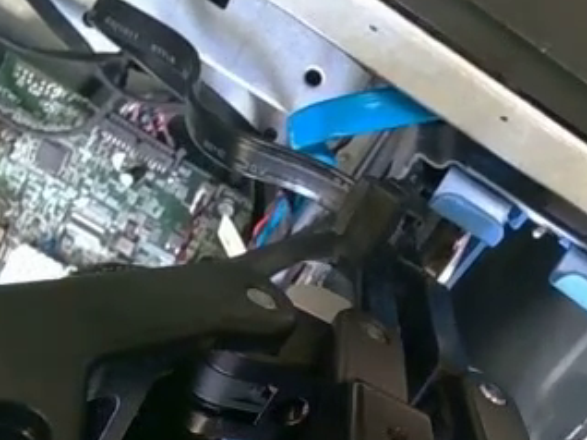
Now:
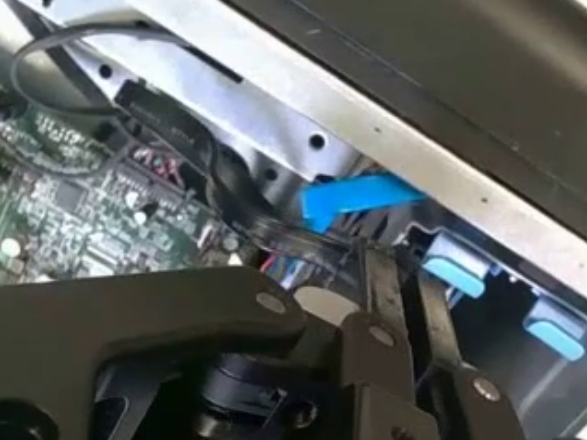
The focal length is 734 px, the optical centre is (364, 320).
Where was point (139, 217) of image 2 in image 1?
[125, 179]
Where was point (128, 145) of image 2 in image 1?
[113, 98]
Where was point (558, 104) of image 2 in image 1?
out of view
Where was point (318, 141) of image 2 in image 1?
[314, 77]
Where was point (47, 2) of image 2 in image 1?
out of view
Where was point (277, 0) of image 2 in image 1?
out of view
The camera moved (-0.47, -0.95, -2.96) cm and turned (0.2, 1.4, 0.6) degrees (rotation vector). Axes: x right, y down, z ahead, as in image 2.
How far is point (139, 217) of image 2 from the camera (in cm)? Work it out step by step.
Same point in image 1: (125, 179)
Lens distortion: small
Without the rotation = (125, 179) rotated by (-0.2, -1.4, -0.6) degrees = (104, 183)
Parallax in x = 104 − 139 = -35 px
Pixels from centre = 104 − 364 = -260 px
Depth = (focal length × move right − pixels from centre × move ahead) ÷ parallax = (734 × (-0.47) − (-260) × (-2.96)) ÷ (-35) = (-344.98 − 769.6) ÷ (-35) = -1114.58 ÷ (-35) = 31.8 cm
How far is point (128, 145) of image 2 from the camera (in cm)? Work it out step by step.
Same point in image 1: (113, 98)
Lens distortion: small
Without the rotation = (113, 98) rotated by (-0.2, -1.4, -0.6) degrees = (91, 102)
Parallax in y = 102 − 145 = -43 px
Pixels from centre = 102 − 320 = -218 px
Depth = (focal length × move down − pixels from centre × move ahead) ÷ parallax = (734 × (-0.95) − (-218) × (-2.96)) ÷ (-43) = (-697.3 − 645.28) ÷ (-43) = -1342.58 ÷ (-43) = 31.2 cm
